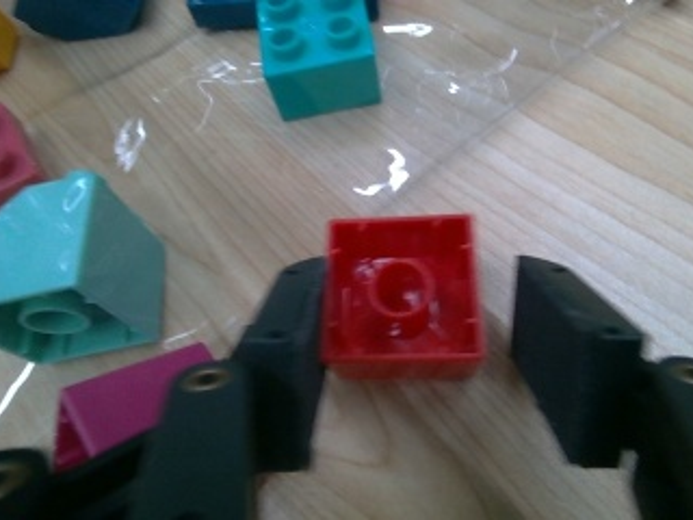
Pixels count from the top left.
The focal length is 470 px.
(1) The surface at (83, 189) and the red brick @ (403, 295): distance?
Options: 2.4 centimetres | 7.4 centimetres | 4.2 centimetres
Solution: 7.4 centimetres
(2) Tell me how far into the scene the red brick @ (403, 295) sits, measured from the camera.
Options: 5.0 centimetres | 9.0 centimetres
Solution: 9.0 centimetres
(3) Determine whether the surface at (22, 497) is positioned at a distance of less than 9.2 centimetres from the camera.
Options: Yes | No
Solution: Yes
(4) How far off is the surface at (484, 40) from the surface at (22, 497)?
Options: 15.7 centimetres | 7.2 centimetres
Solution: 15.7 centimetres
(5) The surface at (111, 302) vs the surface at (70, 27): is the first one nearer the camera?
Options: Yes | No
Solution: Yes
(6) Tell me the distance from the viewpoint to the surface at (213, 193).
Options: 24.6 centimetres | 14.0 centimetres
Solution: 14.0 centimetres
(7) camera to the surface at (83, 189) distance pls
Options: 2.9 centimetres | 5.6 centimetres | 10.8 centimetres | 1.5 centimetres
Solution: 10.8 centimetres
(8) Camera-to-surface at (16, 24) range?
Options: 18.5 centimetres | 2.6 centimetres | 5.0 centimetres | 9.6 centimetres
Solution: 18.5 centimetres
